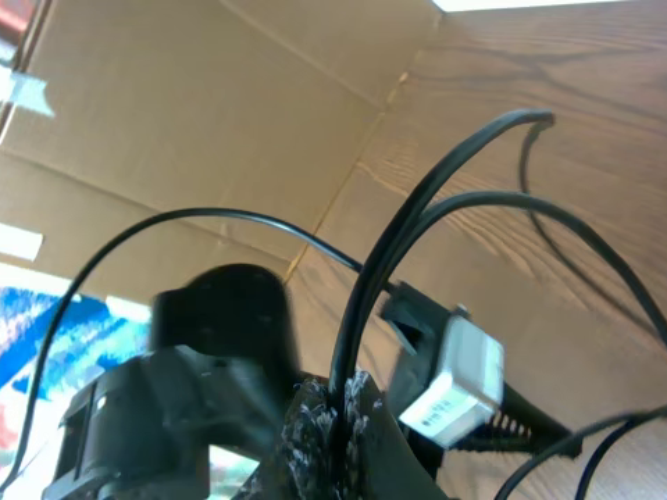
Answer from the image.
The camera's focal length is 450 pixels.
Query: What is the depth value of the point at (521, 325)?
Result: Its depth is about 52.0cm.
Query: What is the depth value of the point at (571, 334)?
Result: Its depth is about 47.2cm.
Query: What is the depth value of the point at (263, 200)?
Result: Its depth is about 92.6cm.
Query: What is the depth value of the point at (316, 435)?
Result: Its depth is about 6.6cm.
